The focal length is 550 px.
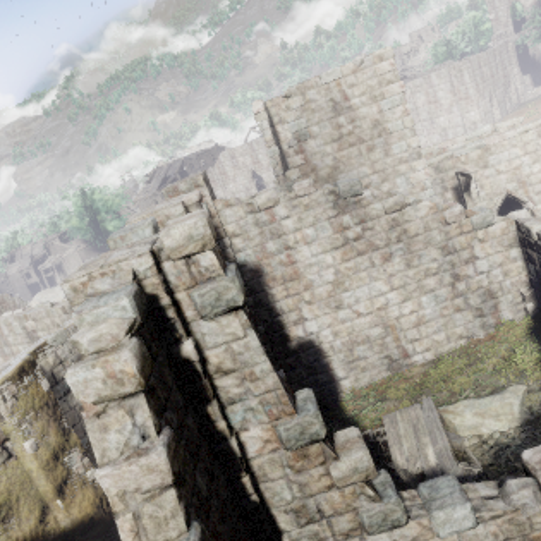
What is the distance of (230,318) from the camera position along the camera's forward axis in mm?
7907

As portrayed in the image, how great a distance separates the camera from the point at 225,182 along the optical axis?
2487 inches

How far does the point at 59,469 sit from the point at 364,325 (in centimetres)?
987

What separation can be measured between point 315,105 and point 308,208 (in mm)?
5983

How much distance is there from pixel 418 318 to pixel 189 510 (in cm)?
1305

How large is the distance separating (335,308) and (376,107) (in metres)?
8.15

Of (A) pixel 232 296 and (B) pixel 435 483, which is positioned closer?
(A) pixel 232 296

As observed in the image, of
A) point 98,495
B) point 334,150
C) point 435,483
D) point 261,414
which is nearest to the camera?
point 261,414

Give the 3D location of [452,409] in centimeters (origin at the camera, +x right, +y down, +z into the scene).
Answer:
(476, 366, 1442)

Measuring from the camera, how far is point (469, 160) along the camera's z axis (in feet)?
72.1

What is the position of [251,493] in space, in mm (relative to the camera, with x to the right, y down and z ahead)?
(-292, 3372, 8227)

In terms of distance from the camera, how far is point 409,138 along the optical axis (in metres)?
20.9

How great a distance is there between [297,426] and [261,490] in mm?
1252

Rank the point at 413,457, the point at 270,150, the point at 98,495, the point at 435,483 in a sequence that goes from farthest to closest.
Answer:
the point at 270,150 → the point at 98,495 → the point at 413,457 → the point at 435,483

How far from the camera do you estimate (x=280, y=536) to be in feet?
28.7

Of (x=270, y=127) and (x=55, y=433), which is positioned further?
(x=270, y=127)

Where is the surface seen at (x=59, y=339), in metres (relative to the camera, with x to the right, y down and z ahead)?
(-5.86, 1.91, 15.10)

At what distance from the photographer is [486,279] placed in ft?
57.7

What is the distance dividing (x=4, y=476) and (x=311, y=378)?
30.8 ft

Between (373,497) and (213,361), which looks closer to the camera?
(213,361)

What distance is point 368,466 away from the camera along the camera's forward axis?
847 centimetres

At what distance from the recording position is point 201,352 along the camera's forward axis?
8.01 meters

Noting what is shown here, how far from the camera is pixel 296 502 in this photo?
339 inches
